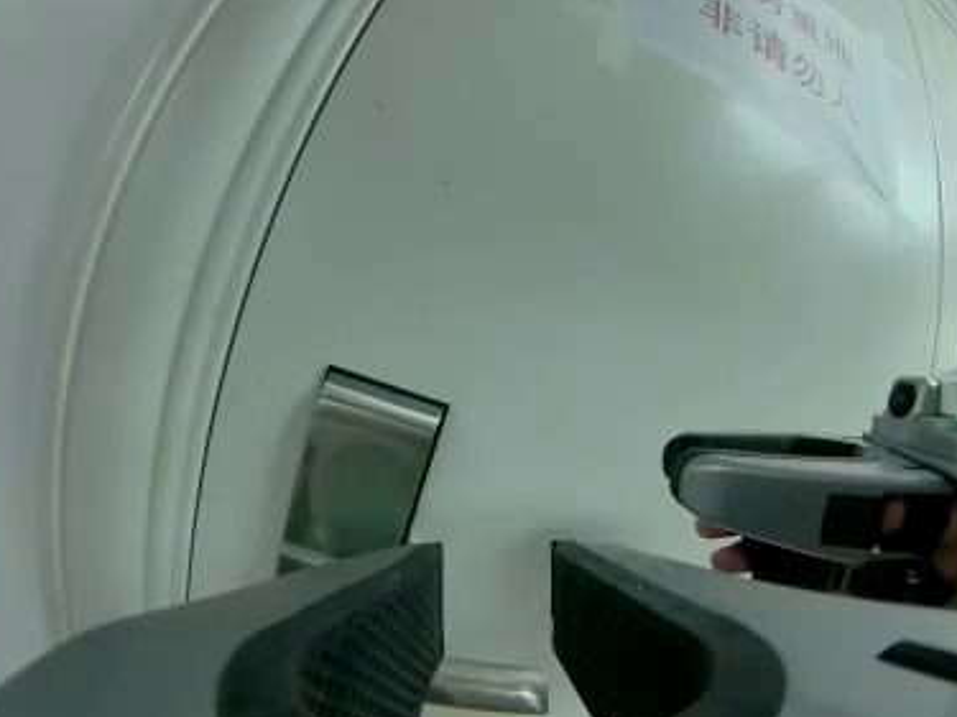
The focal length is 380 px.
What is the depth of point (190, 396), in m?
0.191
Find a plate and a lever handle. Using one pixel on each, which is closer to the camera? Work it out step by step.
Plate: pixel (361, 470), depth ≈ 20.1 cm
Lever handle: pixel (491, 687), depth ≈ 15.9 cm
Depths: 15.9 < 20.1
Closer: lever handle
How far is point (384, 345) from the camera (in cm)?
20.8
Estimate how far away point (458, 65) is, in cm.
20.4
